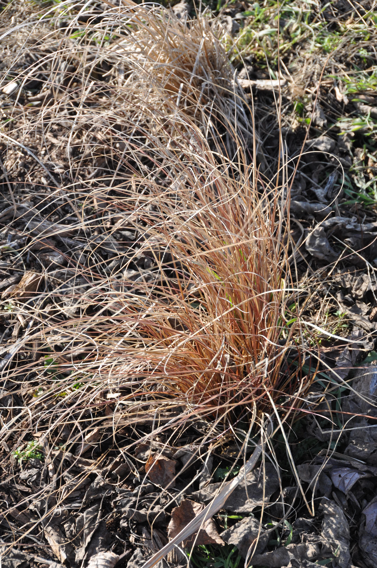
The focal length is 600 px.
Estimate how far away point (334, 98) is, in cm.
99.9
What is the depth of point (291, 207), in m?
0.895
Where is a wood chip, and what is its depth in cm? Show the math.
Location: (27, 286)
Edge pixels: (15, 299), (39, 273)
Span in the image = √((39 - 15)² + (299 - 273)²) = 35 px
Actual span ≈ 5.0 cm
Depth = focal length · actual span / span in the image = 600 · 5.0 / 35 = 85.7 cm
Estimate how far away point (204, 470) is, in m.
0.688
